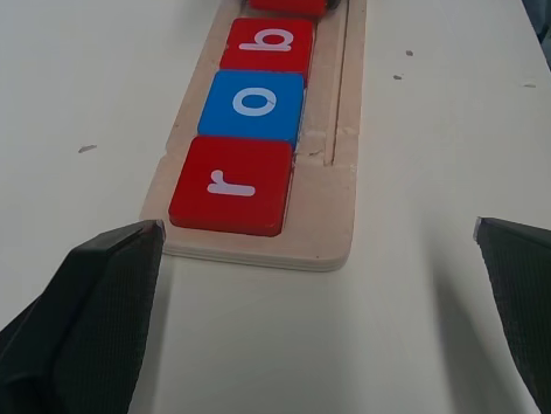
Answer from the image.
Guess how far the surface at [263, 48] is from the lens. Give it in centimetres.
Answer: 16.5
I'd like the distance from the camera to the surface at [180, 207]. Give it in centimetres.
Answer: 12.6
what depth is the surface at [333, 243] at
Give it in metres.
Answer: 0.123
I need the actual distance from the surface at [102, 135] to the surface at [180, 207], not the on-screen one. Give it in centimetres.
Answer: 5.2
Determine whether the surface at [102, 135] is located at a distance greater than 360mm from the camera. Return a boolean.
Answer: False
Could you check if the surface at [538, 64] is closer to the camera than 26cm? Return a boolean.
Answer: True
